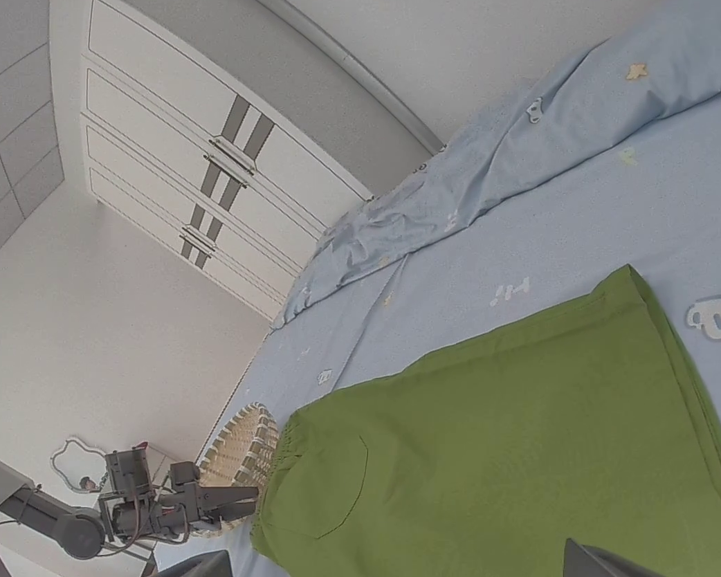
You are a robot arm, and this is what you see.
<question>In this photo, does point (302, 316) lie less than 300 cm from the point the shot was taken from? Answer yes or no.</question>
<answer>yes</answer>
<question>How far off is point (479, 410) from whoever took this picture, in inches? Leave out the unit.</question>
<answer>11.0</answer>
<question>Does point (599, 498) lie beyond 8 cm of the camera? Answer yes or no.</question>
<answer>yes</answer>
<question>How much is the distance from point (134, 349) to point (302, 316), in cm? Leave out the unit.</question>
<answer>270.5</answer>
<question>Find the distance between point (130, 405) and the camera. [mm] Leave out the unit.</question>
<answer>2885</answer>
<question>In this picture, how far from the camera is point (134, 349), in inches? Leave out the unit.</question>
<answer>119.1</answer>
